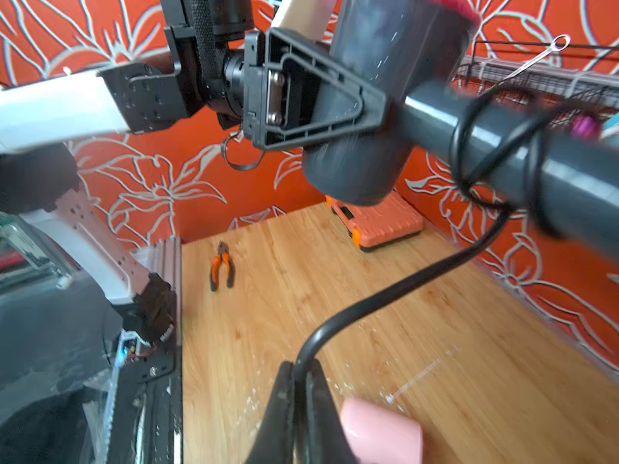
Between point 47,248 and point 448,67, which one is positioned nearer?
point 448,67

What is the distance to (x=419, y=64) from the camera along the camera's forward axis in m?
0.128

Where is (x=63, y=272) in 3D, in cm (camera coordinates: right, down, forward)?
(-69.4, 10.5, 70.8)

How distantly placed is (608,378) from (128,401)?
84.7cm

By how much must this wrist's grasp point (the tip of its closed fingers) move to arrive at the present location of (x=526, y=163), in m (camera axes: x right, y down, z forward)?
(0.086, -0.073, 0.006)

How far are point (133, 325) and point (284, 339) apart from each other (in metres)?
0.294

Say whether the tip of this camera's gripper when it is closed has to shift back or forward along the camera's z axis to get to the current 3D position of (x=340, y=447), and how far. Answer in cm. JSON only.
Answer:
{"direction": "back", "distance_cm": 3.6}

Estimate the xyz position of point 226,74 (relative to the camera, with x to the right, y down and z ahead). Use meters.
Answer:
(-0.075, -0.132, 0.227)

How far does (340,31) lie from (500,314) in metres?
0.628

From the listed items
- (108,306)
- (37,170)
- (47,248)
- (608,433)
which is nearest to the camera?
(37,170)

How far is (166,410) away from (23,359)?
14.55 inches

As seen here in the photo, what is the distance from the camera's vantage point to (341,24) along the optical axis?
139 mm

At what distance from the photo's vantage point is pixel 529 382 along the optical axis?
468 mm

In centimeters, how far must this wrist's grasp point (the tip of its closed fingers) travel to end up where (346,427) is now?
35.4

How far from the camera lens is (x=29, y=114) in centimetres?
26.4

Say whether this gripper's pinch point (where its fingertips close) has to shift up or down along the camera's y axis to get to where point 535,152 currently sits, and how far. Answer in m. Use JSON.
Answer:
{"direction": "up", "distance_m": 0.076}

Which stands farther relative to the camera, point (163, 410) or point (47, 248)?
point (47, 248)

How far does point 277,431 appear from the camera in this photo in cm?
6.4

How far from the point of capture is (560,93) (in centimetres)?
42.0

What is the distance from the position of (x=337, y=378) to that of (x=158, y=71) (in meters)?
0.507

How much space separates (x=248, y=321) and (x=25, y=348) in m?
0.498

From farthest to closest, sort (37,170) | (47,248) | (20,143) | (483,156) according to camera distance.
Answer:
(47,248) > (37,170) > (20,143) > (483,156)

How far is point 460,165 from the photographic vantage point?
12.3 cm

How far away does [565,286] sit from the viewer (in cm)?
52.7

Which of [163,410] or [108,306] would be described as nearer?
[163,410]

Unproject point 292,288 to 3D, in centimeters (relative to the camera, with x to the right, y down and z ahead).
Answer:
(-4.4, 12.9, 64.2)

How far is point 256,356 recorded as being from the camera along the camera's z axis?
52.5 centimetres
